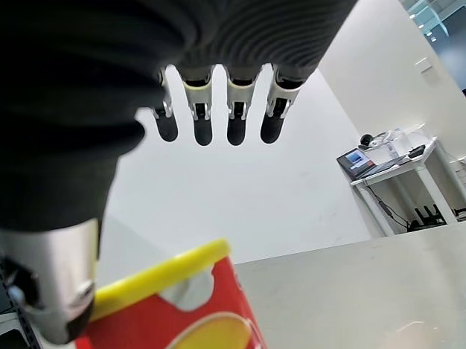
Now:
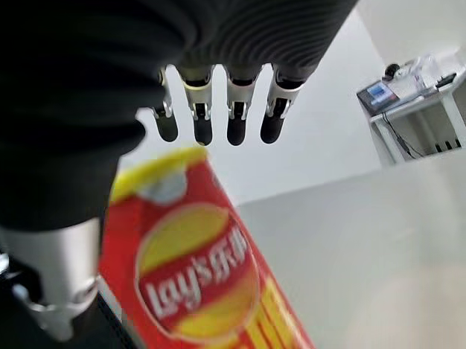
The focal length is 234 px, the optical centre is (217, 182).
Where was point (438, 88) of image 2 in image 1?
[410, 158]
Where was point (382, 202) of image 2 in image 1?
[381, 276]
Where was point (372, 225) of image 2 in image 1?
[375, 305]
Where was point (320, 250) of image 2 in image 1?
[320, 335]
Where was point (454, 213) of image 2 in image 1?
[460, 294]
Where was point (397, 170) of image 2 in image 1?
[390, 241]
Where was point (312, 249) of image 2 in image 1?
[311, 334]
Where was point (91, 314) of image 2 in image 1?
on the gripper
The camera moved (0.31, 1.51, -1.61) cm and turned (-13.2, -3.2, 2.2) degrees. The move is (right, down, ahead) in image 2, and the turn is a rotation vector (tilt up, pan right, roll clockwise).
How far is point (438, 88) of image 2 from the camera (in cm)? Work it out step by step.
In image 1: (410, 158)
Lens distortion: small
Without the rotation = (410, 158) rotated by (13.2, 3.2, -2.2) degrees = (443, 90)
Parallax in x = 443 − 438 = 5 px, too small to triangulate
Depth ≈ 119.6 cm
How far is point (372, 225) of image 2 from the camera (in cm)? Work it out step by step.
In image 1: (375, 305)
Lens distortion: small
Without the rotation = (375, 305) rotated by (13.2, 3.2, -2.2) degrees = (384, 240)
Parallax in y = 240 − 225 = 15 px
Pixels from centre = 240 − 182 = 58 px
Depth = (focal length × move down − pixels from centre × move ahead) / parallax = (234 × 1.51 − 58 × (-1.61)) / 15 = (353.34 − (-93.38)) / 15 = 446.72 / 15 = 29.8 cm
